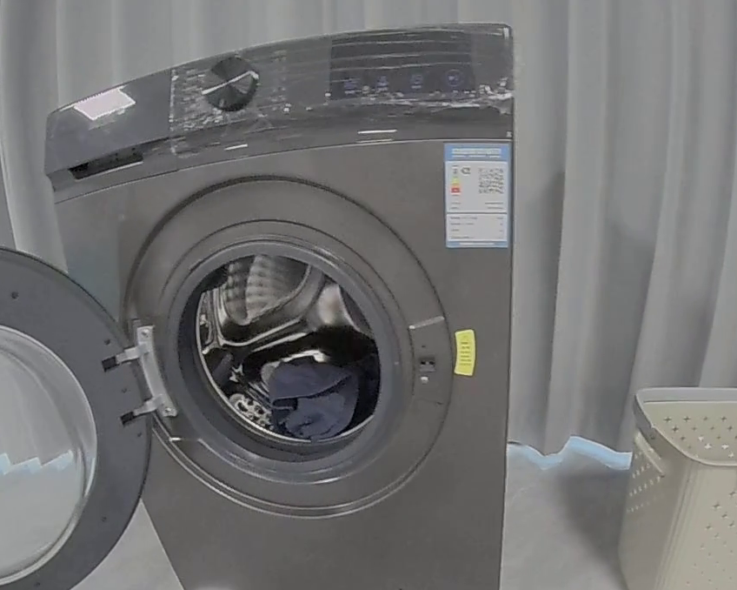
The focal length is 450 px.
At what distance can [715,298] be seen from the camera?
941 mm

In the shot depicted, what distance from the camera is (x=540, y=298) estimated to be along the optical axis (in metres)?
1.046

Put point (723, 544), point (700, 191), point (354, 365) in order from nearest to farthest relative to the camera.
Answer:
point (723, 544), point (354, 365), point (700, 191)

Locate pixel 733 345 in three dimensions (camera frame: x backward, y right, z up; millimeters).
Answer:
(-952, 944, -74)

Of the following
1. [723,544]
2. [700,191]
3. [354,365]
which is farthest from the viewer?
[700,191]

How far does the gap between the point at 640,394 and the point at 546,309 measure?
1.326 feet

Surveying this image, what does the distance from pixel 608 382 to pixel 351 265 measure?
0.869 metres

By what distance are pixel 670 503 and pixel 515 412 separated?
0.626 m

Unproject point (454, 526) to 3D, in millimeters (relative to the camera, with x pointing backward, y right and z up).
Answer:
(-576, 116, -324)

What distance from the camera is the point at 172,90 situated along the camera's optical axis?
53.3 centimetres

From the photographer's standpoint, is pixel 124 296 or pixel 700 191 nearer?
pixel 124 296

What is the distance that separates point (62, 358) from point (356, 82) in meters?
0.460

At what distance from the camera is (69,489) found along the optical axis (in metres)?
0.514

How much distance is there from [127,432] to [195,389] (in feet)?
0.375

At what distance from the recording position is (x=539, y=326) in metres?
1.059

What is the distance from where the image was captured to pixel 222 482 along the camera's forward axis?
2.119 ft

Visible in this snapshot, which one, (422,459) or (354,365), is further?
(354,365)

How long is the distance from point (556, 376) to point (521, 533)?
416 millimetres

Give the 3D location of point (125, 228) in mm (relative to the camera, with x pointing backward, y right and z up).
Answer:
(-583, -312, 98)

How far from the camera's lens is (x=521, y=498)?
3.106ft

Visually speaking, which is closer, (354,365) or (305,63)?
(305,63)

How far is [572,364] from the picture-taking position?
106.3cm

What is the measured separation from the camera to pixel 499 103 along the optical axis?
1.497ft
